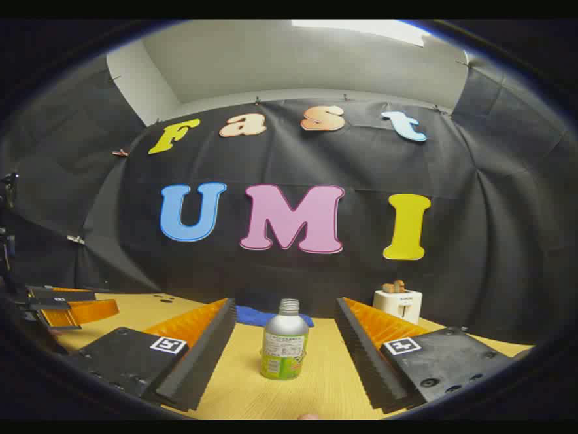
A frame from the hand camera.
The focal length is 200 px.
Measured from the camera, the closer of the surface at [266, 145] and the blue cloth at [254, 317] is the blue cloth at [254, 317].
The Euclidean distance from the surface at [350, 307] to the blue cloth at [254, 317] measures 0.63m.
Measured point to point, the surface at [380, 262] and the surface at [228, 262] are 0.59m apart.
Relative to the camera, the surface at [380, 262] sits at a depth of 0.68m.
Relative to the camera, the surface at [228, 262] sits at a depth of 0.74m.
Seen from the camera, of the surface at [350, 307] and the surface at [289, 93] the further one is the surface at [289, 93].
